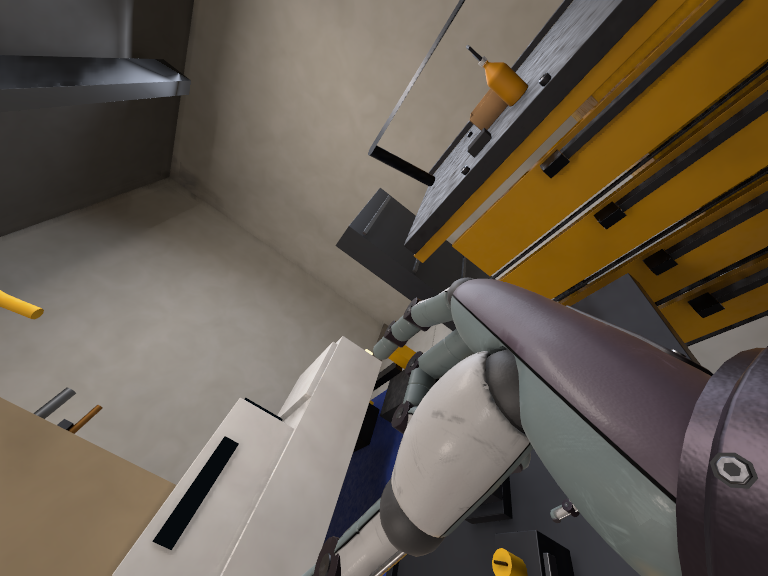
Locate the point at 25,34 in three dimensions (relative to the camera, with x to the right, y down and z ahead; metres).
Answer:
(-2.742, -1.939, 2.265)

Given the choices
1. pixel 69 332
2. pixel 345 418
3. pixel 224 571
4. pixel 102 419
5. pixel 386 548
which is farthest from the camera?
pixel 69 332

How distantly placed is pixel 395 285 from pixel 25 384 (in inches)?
129.12

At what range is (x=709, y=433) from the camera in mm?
43

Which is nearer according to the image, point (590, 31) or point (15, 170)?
point (590, 31)

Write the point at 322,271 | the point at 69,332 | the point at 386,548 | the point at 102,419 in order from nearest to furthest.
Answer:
1. the point at 386,548
2. the point at 102,419
3. the point at 69,332
4. the point at 322,271

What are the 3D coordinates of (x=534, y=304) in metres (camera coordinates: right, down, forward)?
(0.044, 0.005, 0.087)

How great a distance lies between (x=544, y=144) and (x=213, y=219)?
15.463 ft

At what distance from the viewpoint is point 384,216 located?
2.565 m

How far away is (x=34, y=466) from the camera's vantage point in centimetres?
169.9

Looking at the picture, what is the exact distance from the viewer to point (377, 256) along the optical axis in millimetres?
2262

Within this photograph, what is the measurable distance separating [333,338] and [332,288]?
98.3cm

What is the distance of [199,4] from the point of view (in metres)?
3.257

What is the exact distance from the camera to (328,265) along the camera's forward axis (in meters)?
4.948

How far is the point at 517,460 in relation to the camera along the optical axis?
76mm

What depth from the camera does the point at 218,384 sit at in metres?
3.366

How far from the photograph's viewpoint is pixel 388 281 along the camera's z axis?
237.5cm

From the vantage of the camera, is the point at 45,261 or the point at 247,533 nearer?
the point at 247,533

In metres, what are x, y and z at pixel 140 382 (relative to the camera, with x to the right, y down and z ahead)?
(-2.452, 0.952, 2.983)

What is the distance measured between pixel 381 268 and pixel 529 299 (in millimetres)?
2233

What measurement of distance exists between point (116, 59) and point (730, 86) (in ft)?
13.975

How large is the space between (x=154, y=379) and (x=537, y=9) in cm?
509.7

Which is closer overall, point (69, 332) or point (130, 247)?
point (69, 332)
